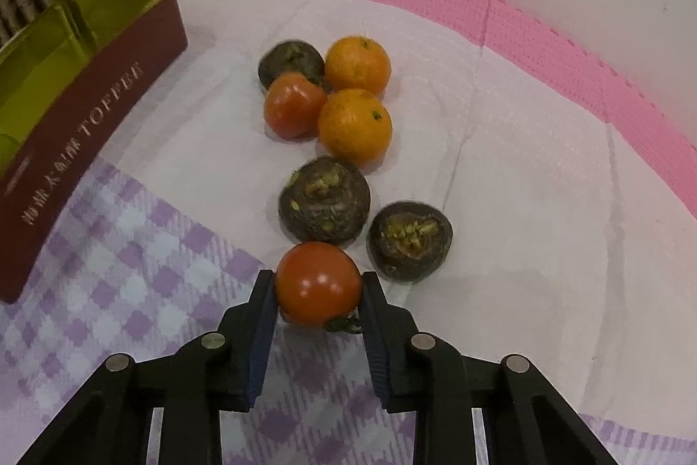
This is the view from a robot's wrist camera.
Is the red tomato at (318, 280)'s width bigger than 12 mm? Return a boolean. -> true
distance from camera to the red tomato at (318, 280)? -> about 103 mm
